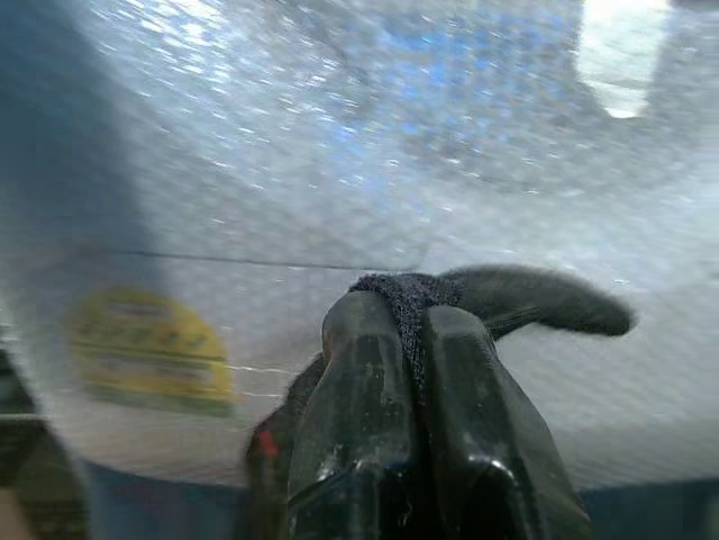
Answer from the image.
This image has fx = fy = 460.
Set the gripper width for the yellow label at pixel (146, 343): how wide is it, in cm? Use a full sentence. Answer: The breadth of the yellow label at pixel (146, 343) is about 7.6cm.
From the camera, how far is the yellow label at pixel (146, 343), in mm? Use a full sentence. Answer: The yellow label at pixel (146, 343) lies at roughly 218mm from the camera.
